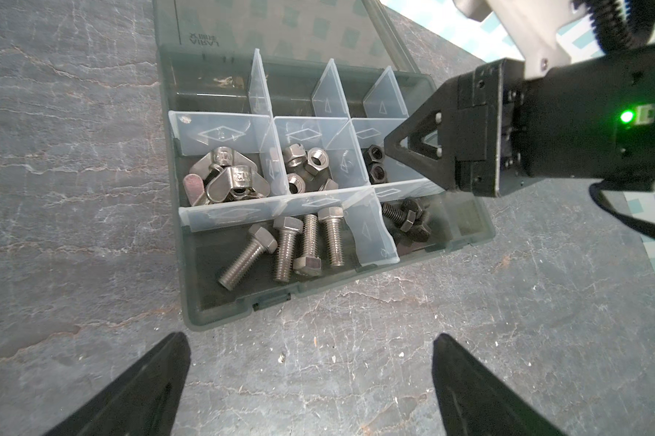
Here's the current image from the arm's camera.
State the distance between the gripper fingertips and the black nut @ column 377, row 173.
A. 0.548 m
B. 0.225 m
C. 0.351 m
B.
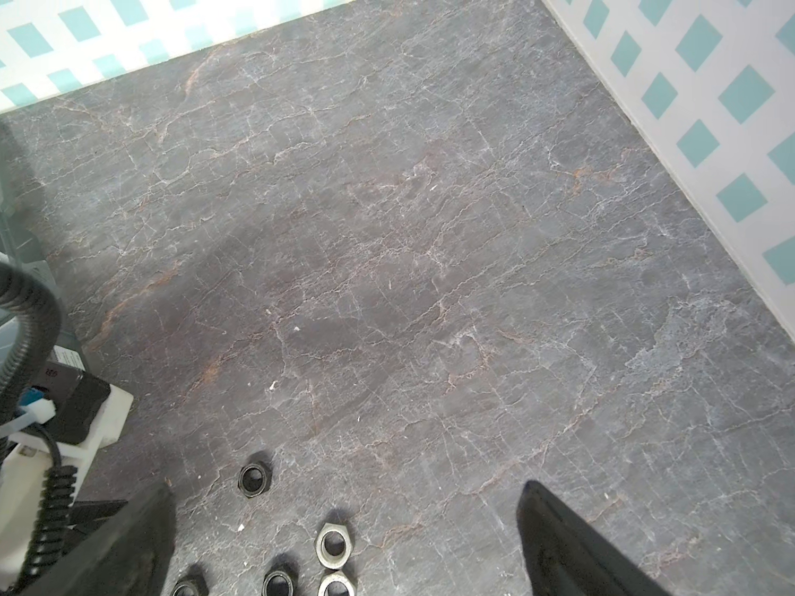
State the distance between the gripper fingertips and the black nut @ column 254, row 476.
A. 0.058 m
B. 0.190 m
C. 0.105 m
B.
